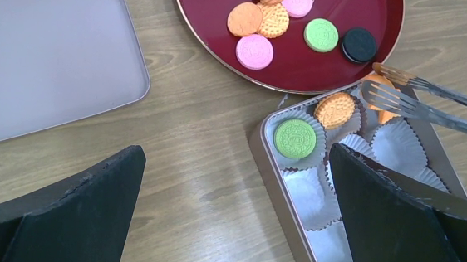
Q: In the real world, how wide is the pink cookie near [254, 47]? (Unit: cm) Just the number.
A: 4.3
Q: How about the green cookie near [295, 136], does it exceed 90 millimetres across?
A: nope
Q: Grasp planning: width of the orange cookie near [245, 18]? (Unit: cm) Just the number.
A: 4.3
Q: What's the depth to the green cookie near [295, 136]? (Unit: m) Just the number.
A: 0.354
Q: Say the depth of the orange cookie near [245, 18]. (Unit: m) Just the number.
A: 0.379
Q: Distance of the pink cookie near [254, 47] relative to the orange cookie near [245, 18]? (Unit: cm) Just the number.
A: 3.6
